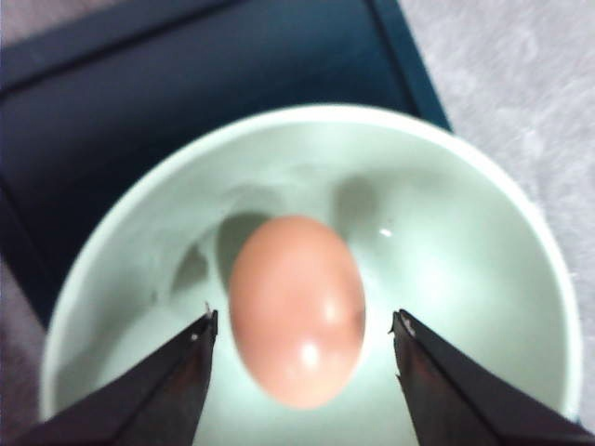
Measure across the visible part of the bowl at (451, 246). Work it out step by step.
Real size ≈ 12.5 cm
Edges: (68, 276), (567, 274)
Size in the image = √((567 − 68)² + (276 − 274)²) = 499 px
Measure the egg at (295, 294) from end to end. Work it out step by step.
Real size ≈ 5.8 cm
Edges: (287, 217), (308, 407)
Size in the image = √((308 − 287)² + (407 − 217)²) = 191 px
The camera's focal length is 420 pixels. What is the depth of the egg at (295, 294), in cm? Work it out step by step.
Depth = focal length × real size ÷ size in the image = 420 × 5.8 ÷ 191 = 12.8 cm
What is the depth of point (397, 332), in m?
0.120
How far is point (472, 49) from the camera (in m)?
0.175
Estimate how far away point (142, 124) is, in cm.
14.8
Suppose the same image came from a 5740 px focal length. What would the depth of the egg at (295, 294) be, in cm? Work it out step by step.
Depth = focal length × real size ÷ size in the image = 5740 × 5.8 ÷ 191 = 174.3 cm
